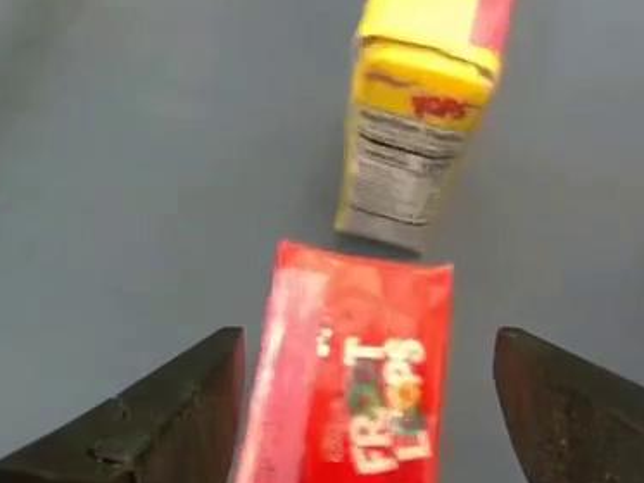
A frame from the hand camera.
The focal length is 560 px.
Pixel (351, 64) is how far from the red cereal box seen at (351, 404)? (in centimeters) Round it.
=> Roughly 24 cm.
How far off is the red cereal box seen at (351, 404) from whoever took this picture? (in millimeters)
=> Roughly 123 mm.
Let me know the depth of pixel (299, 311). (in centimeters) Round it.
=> Roughly 13 cm.
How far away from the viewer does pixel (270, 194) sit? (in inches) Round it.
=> Roughly 11 in.
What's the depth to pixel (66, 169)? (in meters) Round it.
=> Roughly 0.29 m.
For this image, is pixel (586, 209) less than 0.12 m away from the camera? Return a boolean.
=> False
